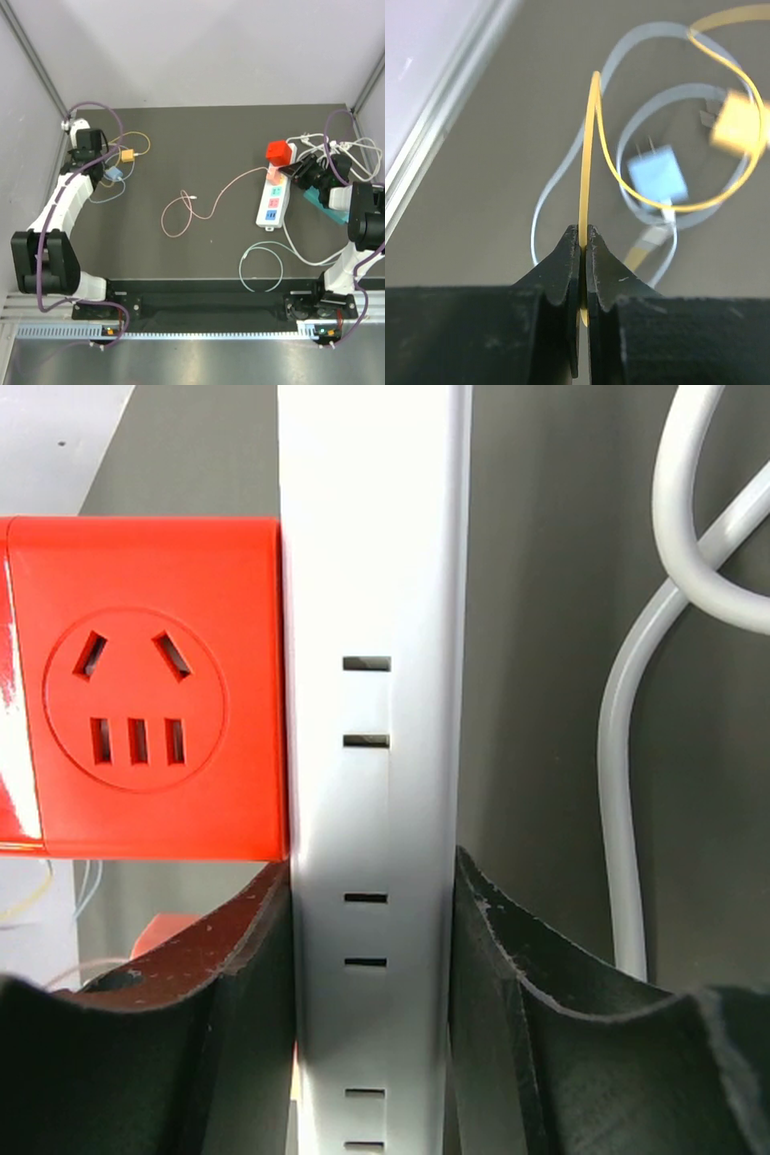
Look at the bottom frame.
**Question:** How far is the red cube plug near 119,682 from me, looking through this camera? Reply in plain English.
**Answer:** The camera is separated from the red cube plug near 119,682 by 4.1 inches.

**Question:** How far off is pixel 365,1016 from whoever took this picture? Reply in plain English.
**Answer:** Seen from the camera, pixel 365,1016 lies at a depth of 4.7 inches.

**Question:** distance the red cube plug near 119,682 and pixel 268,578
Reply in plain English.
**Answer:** Taking depth into account, the red cube plug near 119,682 and pixel 268,578 are 1.2 inches apart.

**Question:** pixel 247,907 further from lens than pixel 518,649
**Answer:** nope

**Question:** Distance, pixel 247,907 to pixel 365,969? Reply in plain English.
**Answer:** In the real scene, pixel 247,907 and pixel 365,969 are separated by 1.0 inches, point to point.

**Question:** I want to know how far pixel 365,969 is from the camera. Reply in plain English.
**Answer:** Relative to the camera, pixel 365,969 sits at a depth of 4.6 inches.

